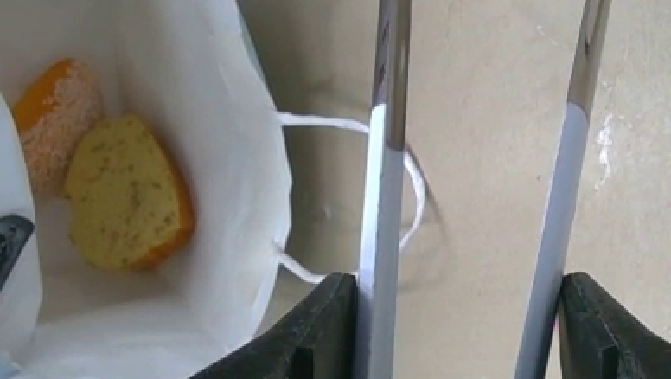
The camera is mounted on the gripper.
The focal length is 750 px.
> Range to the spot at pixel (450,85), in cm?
About 33.3 cm from the camera.
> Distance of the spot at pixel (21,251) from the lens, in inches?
The depth is 16.1 in.
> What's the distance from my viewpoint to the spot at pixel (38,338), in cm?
It's roughly 44.1 cm from the lens.
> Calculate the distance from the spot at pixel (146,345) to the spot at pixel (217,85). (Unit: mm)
About 151 mm.
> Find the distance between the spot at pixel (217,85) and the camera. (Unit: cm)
43.3 cm or so.
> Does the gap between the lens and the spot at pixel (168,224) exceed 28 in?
no
